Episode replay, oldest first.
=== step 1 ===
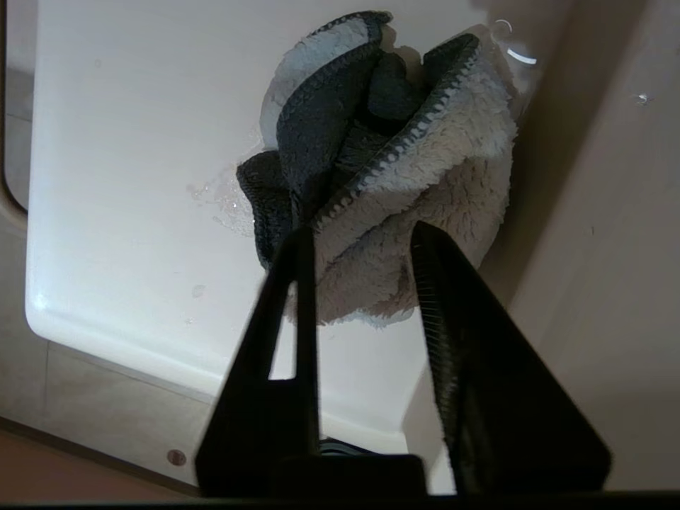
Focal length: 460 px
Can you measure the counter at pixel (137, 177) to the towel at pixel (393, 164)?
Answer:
My estimate is 5.9 inches.
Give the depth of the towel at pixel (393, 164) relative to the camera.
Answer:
About 5.0 inches.
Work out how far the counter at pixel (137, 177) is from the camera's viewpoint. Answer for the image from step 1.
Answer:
8.8 inches from the camera.
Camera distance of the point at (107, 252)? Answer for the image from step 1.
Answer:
9.2 inches, roughly.
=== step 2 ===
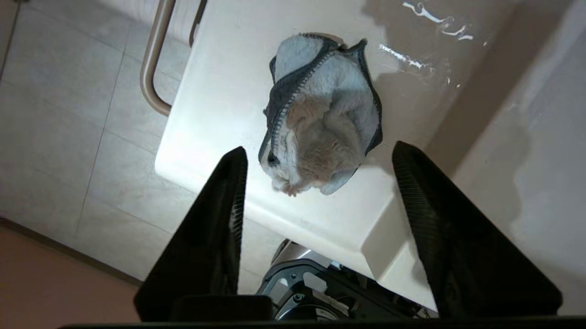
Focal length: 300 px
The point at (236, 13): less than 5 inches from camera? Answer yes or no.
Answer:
No
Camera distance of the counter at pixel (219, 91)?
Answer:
Roughly 10.2 inches from the viewpoint.
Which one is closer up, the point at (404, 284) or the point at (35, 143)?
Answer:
The point at (404, 284) sits closer.
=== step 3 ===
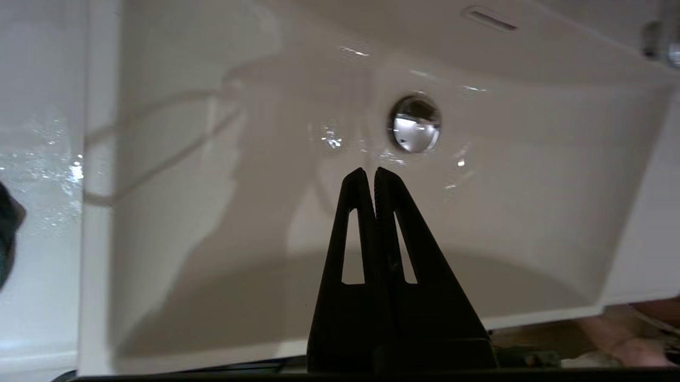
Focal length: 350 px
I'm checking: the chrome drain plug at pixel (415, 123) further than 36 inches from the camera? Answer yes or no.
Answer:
No
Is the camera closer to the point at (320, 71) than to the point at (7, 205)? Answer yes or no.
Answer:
No
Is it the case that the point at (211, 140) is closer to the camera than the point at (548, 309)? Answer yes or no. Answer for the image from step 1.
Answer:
No
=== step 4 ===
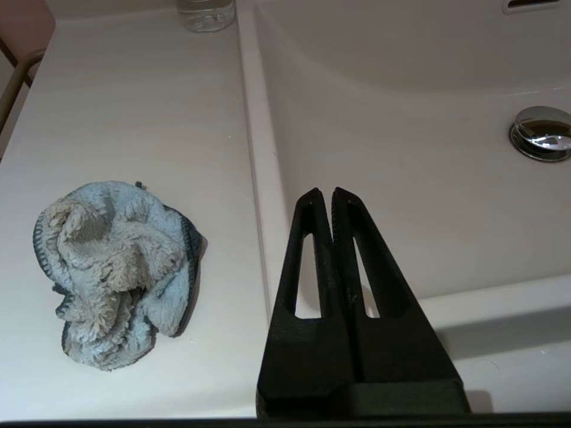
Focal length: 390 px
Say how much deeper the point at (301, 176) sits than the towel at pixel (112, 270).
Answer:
Approximately 3.5 inches.
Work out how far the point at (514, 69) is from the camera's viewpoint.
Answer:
Around 16.3 inches.
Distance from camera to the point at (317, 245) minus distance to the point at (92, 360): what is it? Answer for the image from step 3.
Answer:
By about 5.3 inches.
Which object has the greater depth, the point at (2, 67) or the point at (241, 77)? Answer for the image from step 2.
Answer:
The point at (2, 67) is further away.
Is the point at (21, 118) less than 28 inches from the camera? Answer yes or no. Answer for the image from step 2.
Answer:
No
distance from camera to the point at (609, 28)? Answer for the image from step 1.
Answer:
Estimated at 5.7 inches.
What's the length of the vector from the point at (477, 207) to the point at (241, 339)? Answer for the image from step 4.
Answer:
Somewhere around 8.4 inches.
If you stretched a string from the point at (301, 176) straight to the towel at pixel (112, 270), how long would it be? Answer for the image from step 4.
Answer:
Around 6.1 inches, point to point.
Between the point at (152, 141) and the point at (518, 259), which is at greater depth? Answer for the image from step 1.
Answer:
The point at (152, 141) is farther.
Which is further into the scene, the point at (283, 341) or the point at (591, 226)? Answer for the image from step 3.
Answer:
The point at (591, 226), it's more distant.
